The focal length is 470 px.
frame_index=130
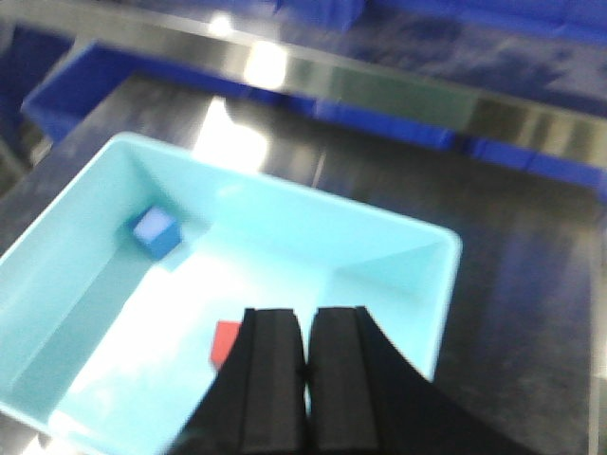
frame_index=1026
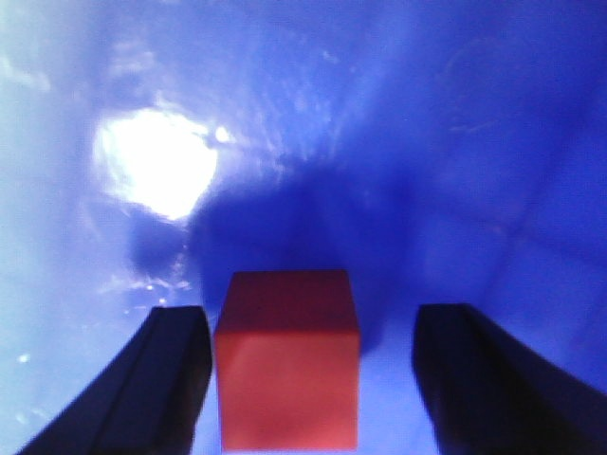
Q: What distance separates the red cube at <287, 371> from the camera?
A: 0.117 m
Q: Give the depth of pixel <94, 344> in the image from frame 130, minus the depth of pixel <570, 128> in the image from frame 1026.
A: 0.278 m
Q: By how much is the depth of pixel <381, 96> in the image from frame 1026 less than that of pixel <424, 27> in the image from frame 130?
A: 0.458 m
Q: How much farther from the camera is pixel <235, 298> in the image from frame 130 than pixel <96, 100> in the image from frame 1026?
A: 0.316 m
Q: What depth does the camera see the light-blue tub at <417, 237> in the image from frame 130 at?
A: 0.383 m
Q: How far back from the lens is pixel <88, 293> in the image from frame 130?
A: 0.452 m
